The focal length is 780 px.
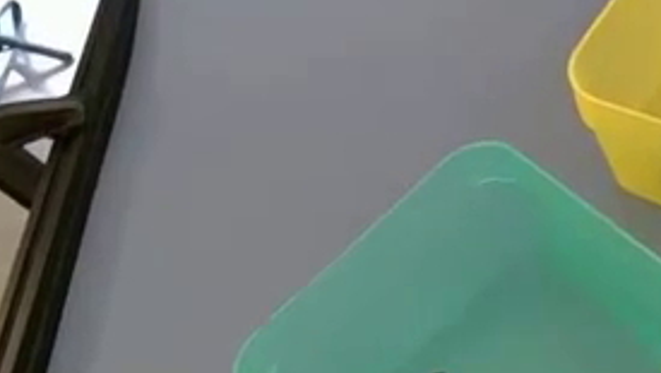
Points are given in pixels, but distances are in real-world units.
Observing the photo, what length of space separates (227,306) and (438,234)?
0.404 feet

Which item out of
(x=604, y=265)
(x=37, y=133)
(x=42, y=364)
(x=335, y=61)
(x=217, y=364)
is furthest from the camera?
(x=37, y=133)

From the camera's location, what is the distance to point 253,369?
0.885ft

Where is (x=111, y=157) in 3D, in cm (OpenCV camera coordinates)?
(-11.7, -1.4, 46.0)

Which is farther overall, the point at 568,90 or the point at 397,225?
the point at 568,90

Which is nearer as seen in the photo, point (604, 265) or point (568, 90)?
point (604, 265)

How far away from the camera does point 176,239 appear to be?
15.92 inches

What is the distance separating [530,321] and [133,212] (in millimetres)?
224

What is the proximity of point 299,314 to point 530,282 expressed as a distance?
0.316 ft

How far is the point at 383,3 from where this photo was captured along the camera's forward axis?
439 mm

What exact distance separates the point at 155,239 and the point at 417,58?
0.527 ft

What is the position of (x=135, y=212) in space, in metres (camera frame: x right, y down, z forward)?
(-0.098, 0.015, 0.428)

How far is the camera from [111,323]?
1.284 ft

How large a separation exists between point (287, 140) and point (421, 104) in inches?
2.84

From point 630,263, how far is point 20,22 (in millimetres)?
2278

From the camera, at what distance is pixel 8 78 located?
84.79 inches

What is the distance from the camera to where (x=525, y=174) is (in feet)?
0.877

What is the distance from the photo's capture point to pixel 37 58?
7.057 feet

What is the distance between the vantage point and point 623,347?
0.275 metres

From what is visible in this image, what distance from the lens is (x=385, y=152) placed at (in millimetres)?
379

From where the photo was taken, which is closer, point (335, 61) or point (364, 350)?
point (364, 350)

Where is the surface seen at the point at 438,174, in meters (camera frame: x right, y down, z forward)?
(0.039, -0.004, 0.276)

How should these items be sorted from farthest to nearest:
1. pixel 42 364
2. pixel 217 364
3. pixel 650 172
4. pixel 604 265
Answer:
pixel 42 364
pixel 217 364
pixel 650 172
pixel 604 265
